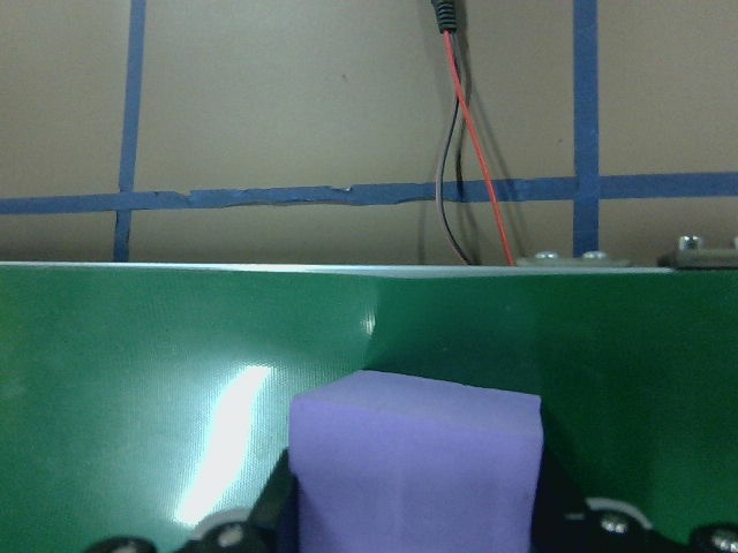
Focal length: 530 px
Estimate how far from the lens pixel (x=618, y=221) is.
22.0 cm.

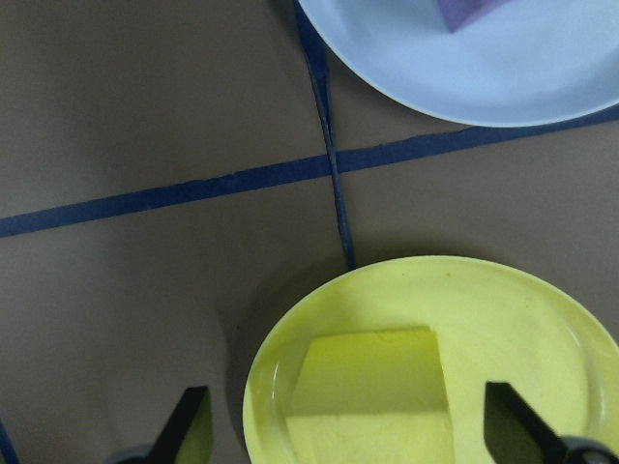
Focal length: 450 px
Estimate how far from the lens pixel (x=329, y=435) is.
18.3 cm.

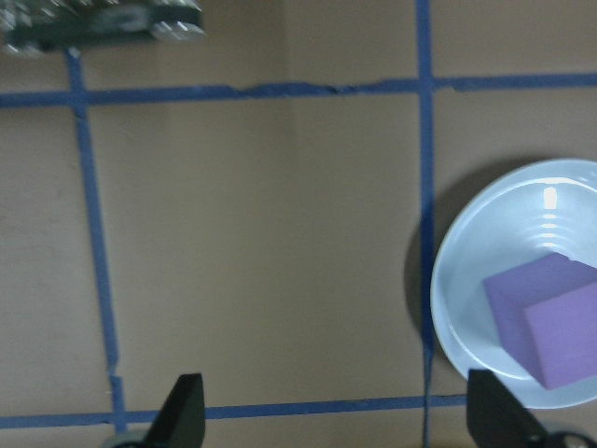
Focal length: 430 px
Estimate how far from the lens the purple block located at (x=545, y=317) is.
30.0 cm.

